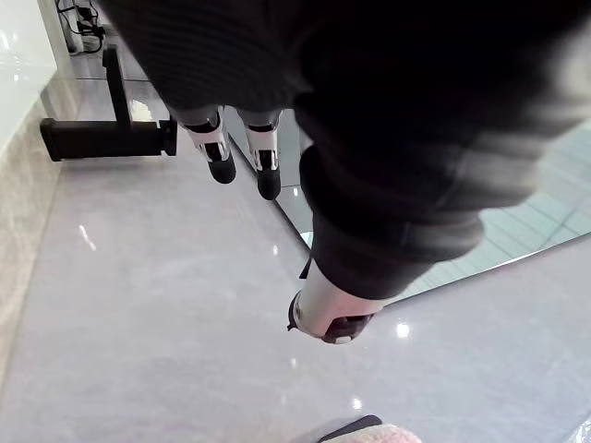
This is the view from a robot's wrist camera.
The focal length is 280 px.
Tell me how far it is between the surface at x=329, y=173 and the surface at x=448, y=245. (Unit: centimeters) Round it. Roughly 3 cm.
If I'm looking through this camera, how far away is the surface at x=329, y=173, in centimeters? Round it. Roughly 7 cm.
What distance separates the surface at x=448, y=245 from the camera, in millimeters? Roughly 68 mm.
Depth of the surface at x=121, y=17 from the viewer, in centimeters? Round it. Roughly 7 cm.
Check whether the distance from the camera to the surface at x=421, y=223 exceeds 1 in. Yes
